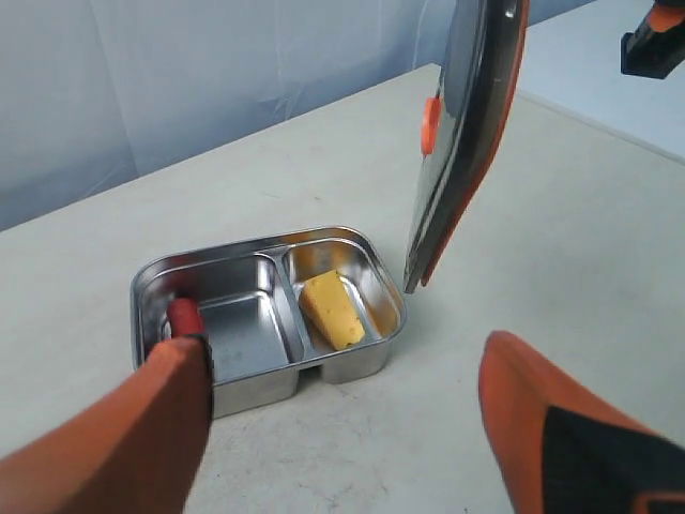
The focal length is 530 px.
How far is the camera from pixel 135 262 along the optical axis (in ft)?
1.810

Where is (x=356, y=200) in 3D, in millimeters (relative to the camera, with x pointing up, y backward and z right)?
(40, -652, 20)

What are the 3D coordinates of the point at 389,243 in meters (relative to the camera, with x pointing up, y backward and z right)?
(-0.012, -0.595, 0.054)

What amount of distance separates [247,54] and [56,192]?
0.313 metres

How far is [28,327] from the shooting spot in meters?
0.483

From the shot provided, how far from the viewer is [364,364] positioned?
0.439 metres

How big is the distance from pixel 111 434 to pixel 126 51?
0.648 m

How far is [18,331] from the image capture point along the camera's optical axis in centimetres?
48.0

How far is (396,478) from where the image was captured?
395mm

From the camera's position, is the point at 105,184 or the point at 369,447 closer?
the point at 369,447

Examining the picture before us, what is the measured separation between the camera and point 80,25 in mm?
583

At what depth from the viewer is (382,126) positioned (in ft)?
2.614

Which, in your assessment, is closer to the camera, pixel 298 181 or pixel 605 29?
pixel 298 181

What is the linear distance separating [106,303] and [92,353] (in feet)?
0.192

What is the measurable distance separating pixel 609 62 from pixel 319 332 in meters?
0.824

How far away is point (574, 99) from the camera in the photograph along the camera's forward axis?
0.865 metres

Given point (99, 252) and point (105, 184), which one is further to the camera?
point (105, 184)

